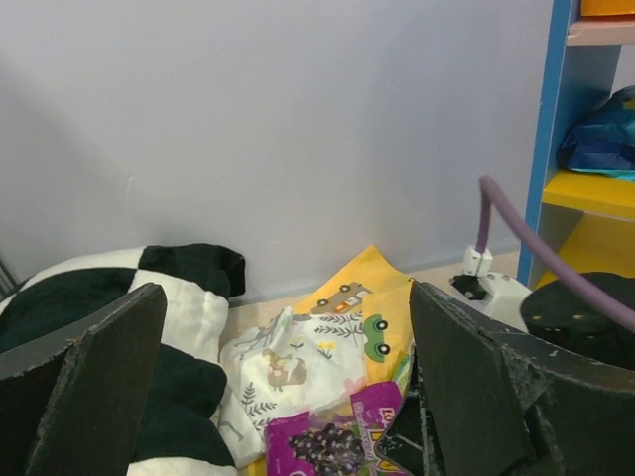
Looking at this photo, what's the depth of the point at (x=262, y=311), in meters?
0.724 m
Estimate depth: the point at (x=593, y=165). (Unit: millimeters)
390 mm
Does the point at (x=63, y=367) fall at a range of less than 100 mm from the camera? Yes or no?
yes
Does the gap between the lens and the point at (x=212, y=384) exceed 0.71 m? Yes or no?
no
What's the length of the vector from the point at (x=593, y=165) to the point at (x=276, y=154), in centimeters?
40.5 cm
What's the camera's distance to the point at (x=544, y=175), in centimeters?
38.0 cm
